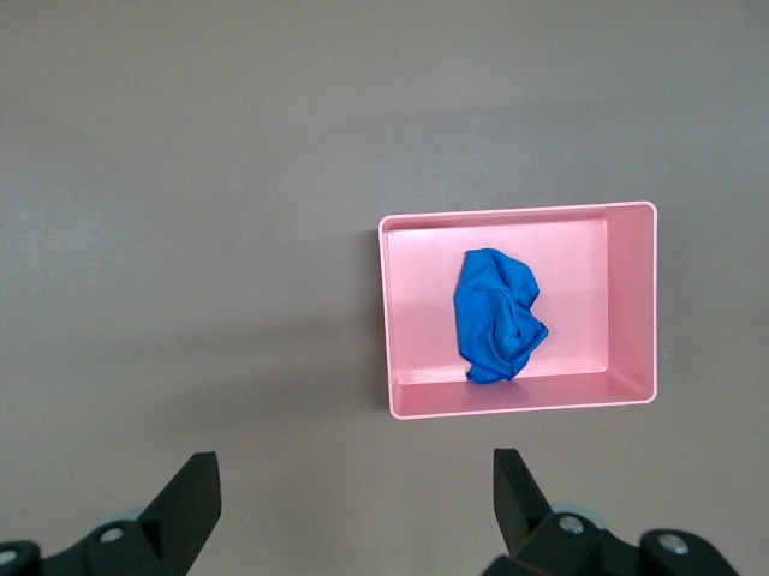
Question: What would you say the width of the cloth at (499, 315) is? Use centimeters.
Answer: 10 centimeters.

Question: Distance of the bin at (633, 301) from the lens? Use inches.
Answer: 22 inches.

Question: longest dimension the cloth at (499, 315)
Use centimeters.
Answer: 17 centimeters.

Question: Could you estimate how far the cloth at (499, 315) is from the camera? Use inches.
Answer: 23 inches.

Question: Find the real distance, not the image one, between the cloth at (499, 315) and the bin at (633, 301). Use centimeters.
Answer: 16 centimeters.

